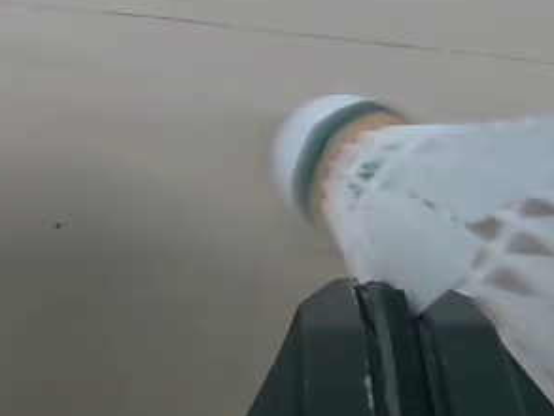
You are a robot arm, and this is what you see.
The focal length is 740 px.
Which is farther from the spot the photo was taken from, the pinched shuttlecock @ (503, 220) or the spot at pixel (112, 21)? The spot at pixel (112, 21), it's more distant.
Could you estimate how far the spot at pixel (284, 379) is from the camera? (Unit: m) I'd estimate 0.069m.
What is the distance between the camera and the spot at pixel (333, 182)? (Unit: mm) It's about 133mm away.
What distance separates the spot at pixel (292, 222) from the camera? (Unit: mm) Close to 139mm.
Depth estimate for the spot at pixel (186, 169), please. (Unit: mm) Roughly 157mm.
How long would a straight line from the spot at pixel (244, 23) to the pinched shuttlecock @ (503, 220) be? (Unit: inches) Estimated: 4.2in.
